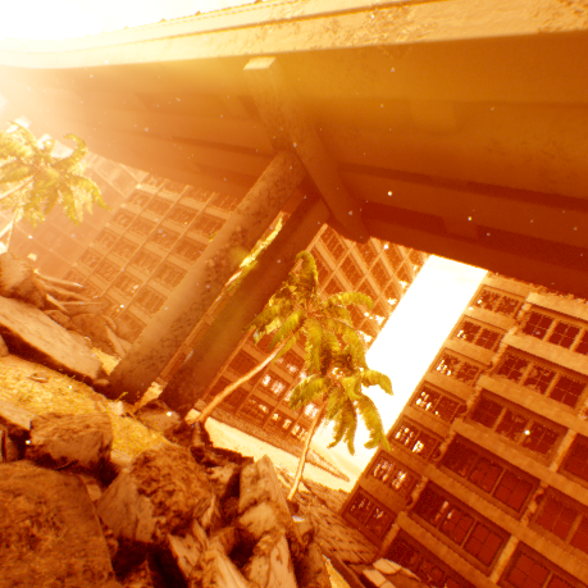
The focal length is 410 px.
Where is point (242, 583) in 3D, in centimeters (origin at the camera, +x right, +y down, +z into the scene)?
(-62, 351, 470)

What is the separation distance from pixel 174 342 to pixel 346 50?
1316cm

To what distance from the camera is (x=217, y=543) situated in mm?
7039

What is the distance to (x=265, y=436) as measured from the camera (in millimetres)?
39284

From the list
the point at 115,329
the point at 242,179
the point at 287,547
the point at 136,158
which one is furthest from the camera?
the point at 136,158

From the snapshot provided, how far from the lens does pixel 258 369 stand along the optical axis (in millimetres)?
21257

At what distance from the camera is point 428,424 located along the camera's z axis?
28.1 m

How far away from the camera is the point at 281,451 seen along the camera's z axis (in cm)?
3671

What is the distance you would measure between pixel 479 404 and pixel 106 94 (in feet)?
126

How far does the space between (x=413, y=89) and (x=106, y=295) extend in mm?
37433

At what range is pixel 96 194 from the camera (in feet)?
107

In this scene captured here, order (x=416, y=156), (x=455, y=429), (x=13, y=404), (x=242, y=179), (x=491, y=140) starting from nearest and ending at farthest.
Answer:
(x=13, y=404)
(x=491, y=140)
(x=416, y=156)
(x=455, y=429)
(x=242, y=179)

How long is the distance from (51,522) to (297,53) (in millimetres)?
17087

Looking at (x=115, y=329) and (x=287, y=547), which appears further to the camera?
(x=115, y=329)

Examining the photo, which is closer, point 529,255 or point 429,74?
point 429,74

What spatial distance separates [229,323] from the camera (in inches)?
796

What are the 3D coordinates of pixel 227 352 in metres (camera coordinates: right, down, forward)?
(-3.35, 3.05, 20.60)

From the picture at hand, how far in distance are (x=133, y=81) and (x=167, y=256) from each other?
649 inches

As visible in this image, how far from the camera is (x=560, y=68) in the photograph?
10845 mm

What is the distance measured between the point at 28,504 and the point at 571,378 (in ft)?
81.2

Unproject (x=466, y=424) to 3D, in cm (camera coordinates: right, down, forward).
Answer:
(972, 740, 2221)

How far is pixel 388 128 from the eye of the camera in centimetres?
1706

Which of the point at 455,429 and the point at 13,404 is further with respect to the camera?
the point at 455,429
